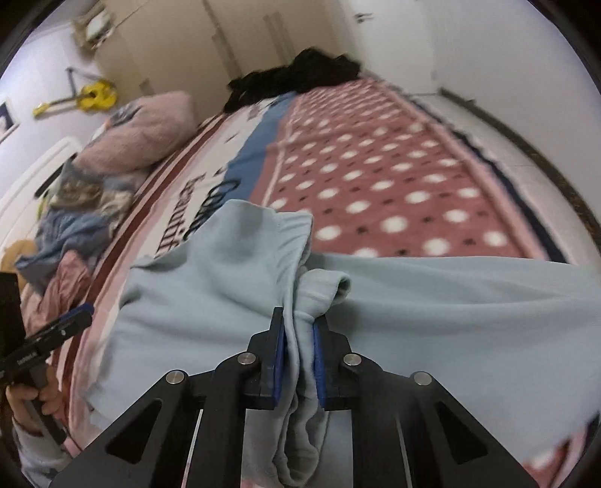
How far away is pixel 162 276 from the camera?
0.693ft

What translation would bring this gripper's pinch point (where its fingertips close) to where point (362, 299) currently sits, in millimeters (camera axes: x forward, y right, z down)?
(15, 43, -8)

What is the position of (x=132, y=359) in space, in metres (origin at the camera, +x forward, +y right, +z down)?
(0.167, -0.157, 0.100)

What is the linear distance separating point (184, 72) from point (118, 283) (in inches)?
78.91

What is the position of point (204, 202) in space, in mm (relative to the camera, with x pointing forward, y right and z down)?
(354, -147, -88)

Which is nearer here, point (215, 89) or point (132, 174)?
point (132, 174)

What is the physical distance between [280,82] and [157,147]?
551 millimetres

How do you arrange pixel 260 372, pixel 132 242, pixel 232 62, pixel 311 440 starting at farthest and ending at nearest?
pixel 232 62 → pixel 132 242 → pixel 311 440 → pixel 260 372

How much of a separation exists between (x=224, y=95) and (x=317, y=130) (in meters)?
1.73

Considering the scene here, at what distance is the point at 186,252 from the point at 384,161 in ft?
0.81

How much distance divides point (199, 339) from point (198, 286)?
0.157ft

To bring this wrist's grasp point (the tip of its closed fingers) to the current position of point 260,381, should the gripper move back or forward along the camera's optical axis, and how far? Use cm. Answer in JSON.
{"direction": "back", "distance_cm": 6.1}

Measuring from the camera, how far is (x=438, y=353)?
10.7 cm

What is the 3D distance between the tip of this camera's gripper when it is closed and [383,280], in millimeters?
68

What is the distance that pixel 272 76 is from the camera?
762 millimetres

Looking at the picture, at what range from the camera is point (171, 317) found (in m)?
0.18

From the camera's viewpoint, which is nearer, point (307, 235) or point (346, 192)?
point (307, 235)

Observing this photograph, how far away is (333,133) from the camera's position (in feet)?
1.16

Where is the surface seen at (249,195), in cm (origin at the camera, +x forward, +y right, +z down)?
(30.9, -6.3, -8.4)

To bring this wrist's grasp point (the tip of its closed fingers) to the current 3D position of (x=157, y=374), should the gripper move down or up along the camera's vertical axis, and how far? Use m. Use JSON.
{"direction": "down", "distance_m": 0.064}

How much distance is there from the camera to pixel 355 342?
0.13m

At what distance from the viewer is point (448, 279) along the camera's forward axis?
133 millimetres

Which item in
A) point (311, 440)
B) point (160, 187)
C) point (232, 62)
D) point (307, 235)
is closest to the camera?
point (311, 440)

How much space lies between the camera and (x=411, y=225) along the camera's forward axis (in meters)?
0.18

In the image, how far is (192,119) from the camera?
2.650 ft

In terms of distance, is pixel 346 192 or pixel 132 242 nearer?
pixel 346 192

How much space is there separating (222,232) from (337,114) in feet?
1.29
